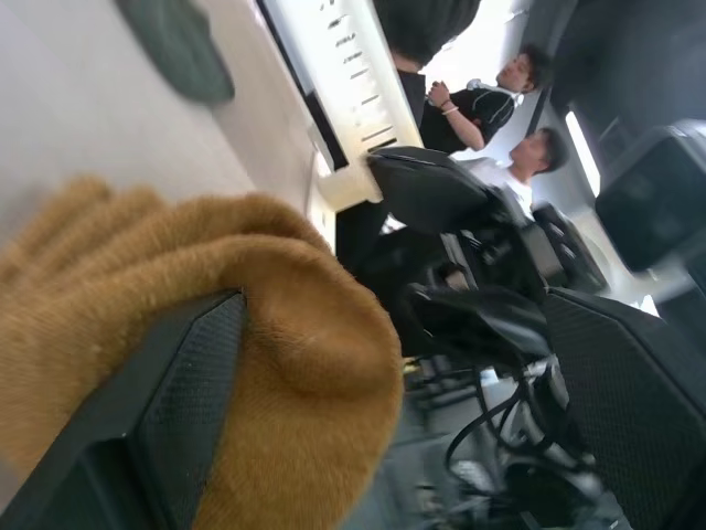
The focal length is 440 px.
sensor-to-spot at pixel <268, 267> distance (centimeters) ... 10.0
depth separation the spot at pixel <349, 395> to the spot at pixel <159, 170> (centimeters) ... 5.5
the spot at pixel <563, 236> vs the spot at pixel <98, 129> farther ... spot at pixel <563, 236>
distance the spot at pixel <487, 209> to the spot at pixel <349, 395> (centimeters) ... 10.5
